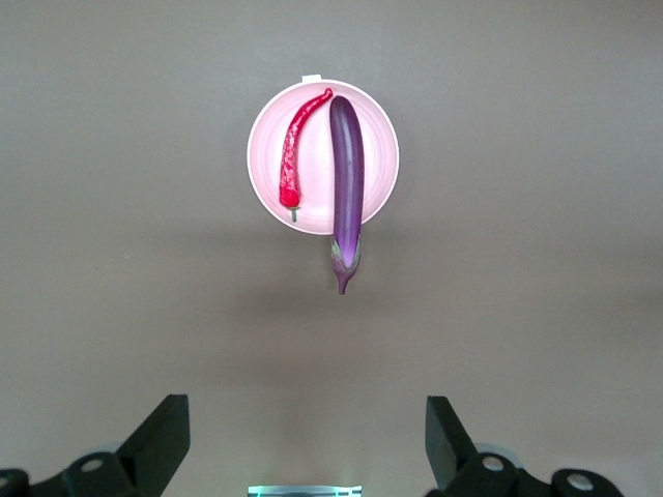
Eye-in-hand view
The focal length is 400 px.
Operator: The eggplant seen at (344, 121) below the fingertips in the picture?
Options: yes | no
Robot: no
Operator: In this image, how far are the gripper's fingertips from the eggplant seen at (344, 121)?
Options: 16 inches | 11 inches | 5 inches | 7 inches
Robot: 16 inches
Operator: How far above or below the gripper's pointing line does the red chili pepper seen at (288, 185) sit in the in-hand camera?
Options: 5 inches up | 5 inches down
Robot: 5 inches up
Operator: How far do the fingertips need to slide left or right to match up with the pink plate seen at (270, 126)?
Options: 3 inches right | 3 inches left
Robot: 3 inches left
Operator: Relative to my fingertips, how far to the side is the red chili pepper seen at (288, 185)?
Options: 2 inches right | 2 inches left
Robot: 2 inches left
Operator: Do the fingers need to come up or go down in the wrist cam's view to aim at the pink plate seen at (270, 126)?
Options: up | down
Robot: up
